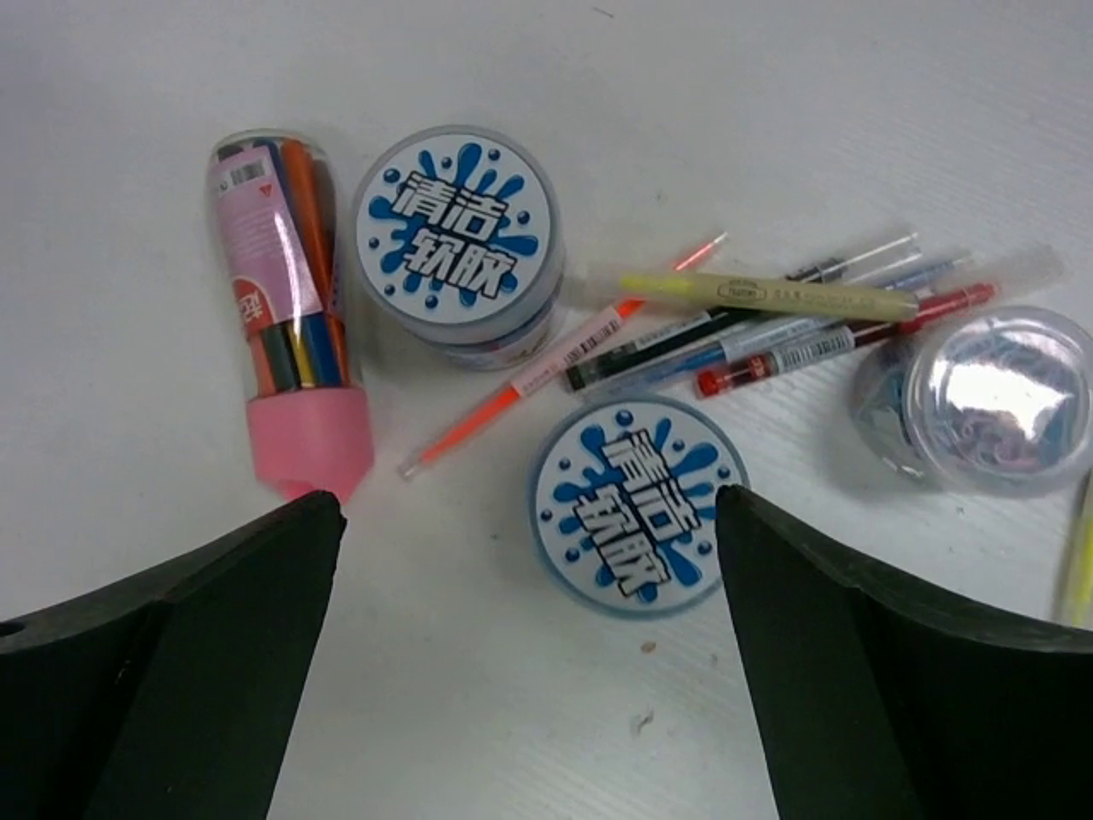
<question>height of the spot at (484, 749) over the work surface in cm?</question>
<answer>0.0 cm.</answer>
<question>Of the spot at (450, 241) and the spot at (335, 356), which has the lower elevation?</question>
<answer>The spot at (335, 356).</answer>
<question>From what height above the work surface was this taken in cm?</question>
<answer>25.8 cm.</answer>
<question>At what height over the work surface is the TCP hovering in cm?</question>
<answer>10.8 cm.</answer>
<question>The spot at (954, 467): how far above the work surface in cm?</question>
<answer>4.4 cm.</answer>
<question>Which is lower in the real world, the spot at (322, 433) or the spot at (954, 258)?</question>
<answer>The spot at (954, 258).</answer>
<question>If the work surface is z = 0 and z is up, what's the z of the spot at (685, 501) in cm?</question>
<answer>6.8 cm.</answer>
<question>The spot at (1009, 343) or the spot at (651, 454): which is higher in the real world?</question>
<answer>The spot at (651, 454).</answer>
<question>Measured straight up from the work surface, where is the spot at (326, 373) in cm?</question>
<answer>3.4 cm.</answer>
